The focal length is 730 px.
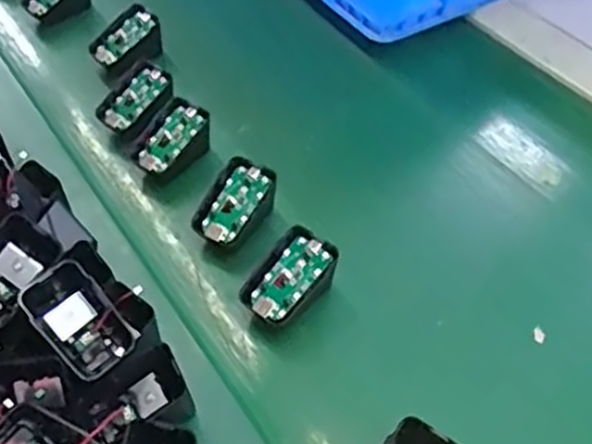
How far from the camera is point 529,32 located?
2.396 ft

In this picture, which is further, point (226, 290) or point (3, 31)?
point (3, 31)

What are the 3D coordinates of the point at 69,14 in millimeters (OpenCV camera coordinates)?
(-239, -218, 774)

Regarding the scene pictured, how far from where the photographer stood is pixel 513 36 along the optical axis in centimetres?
73.1

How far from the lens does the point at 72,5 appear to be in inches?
30.39

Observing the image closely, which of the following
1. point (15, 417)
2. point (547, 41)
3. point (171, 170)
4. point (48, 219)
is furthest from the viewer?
point (547, 41)

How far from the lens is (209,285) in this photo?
1.745ft

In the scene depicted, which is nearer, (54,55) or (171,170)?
(171,170)

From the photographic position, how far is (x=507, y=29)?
0.734 metres

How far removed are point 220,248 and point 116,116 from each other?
0.168 metres

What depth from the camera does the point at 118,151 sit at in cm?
64.2

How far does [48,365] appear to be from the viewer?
427mm

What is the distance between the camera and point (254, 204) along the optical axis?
0.551 metres

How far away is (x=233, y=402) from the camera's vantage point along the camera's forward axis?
457 millimetres

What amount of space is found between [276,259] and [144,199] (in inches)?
5.86

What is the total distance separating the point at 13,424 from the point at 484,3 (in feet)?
1.923

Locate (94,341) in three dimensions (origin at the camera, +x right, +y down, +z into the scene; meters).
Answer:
(-0.127, 0.075, 0.449)

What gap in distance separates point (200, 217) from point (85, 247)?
3.62 inches

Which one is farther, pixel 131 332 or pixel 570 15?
pixel 570 15

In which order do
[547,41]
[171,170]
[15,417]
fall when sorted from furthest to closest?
[547,41]
[171,170]
[15,417]

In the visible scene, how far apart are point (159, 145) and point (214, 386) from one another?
227 mm

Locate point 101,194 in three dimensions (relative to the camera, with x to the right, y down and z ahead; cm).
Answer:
(-16.2, -2.3, 60.2)

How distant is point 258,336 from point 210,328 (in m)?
0.034
